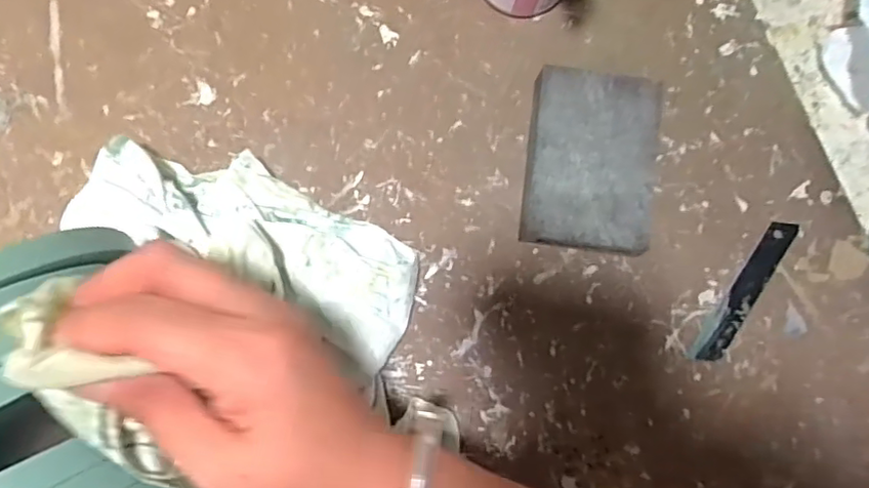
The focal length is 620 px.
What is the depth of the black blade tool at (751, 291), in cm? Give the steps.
Edge pixels: (790, 223), (700, 360)
Physical span across the line of sight ≈ 9.6 cm
Span in the image = √((790 − 700)² + (360 − 223)²) = 164 px
Depth = focal length × physical span ÷ span in the image = 620 × 9.6 ÷ 164 = 36.3 cm
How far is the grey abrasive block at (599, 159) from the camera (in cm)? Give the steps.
Edge pixels: (600, 73), (583, 248)
Physical span across the line of sight ≈ 10.2 cm
Span in the image = √((600 − 583)² + (248 − 73)²) = 176 px
Depth = focal length × physical span ÷ span in the image = 620 × 10.2 ÷ 176 = 35.9 cm
